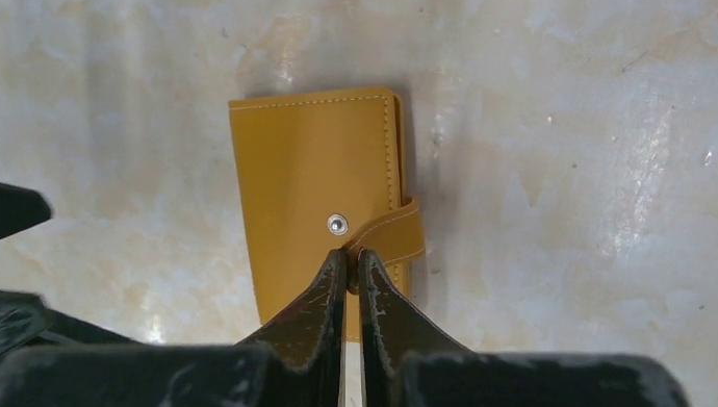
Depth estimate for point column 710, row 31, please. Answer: About 14.1 centimetres
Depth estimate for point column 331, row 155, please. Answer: About 18.2 centimetres
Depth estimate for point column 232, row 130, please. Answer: About 19.5 centimetres
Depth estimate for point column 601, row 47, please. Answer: About 15.2 centimetres
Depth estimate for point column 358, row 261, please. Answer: About 13.3 centimetres
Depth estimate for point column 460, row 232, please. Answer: About 18.5 centimetres
